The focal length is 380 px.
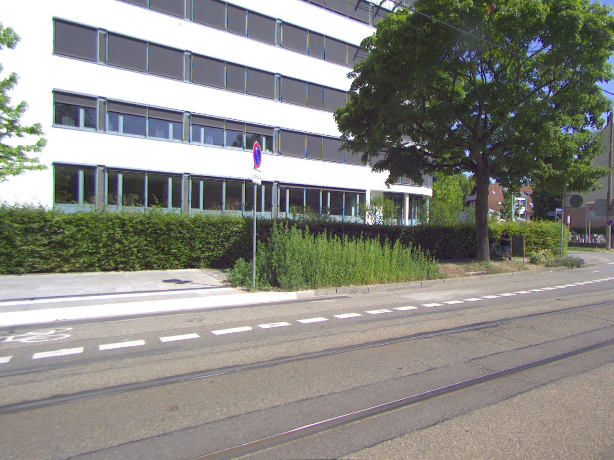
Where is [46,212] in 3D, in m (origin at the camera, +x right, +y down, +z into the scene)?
(-7.15, -0.46, 10.72)

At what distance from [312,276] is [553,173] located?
13.1 metres

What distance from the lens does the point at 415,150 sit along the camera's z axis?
15.0 metres

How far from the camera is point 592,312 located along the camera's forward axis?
6.69 m

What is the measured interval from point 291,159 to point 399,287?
15062 millimetres

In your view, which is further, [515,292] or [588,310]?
[515,292]

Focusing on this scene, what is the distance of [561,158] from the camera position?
16423 mm

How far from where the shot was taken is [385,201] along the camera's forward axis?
22664 millimetres

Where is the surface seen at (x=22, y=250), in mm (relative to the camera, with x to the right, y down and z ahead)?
(-7721, 522, 10611)

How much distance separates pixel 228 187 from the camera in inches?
1044

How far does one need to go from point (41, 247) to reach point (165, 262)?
3266mm

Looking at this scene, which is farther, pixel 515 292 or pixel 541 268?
pixel 541 268

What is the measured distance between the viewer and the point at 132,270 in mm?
10926

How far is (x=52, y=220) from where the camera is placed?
1078 cm

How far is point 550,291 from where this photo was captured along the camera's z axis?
8.96 meters

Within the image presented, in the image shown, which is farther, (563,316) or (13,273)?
(13,273)

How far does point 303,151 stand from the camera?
929 inches

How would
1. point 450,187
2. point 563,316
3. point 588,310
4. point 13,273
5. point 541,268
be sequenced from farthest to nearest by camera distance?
point 450,187 → point 541,268 → point 13,273 → point 588,310 → point 563,316

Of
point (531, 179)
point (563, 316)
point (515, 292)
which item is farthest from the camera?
point (531, 179)

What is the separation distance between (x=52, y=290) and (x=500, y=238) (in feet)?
61.0

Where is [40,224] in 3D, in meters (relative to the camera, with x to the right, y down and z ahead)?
(-7.73, -0.14, 11.32)

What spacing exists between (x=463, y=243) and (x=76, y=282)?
1807 cm

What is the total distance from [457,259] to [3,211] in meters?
16.0
